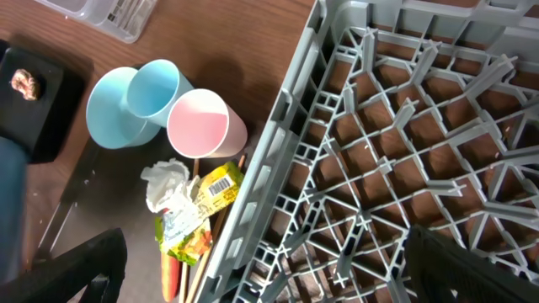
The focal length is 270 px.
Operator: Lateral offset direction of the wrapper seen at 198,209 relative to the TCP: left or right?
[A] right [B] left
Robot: [B]
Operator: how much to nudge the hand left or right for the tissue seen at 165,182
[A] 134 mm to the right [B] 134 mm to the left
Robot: [B]
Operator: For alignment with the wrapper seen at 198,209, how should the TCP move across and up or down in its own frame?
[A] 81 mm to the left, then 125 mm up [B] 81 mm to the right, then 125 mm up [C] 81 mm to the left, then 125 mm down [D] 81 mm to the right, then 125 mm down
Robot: [C]
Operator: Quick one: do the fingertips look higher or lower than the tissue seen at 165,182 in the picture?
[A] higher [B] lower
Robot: [B]
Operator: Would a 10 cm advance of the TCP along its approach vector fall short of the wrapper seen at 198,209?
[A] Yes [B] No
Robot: [A]
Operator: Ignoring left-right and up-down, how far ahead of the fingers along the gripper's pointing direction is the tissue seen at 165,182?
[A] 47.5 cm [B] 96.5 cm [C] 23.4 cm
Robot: [C]
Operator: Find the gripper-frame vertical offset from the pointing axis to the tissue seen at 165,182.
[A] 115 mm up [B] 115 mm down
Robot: [B]
